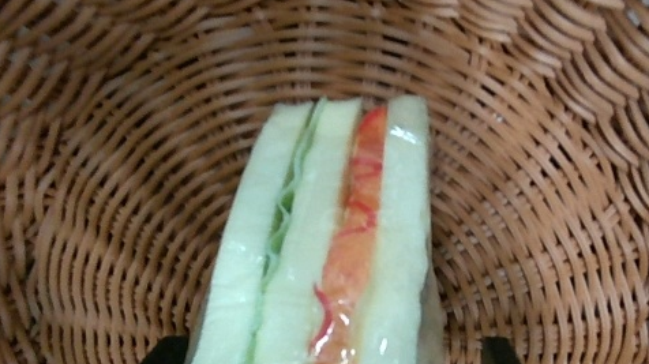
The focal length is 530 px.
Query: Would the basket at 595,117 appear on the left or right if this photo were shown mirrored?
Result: Left.
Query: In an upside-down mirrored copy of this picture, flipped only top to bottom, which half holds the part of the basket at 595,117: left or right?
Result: Right.
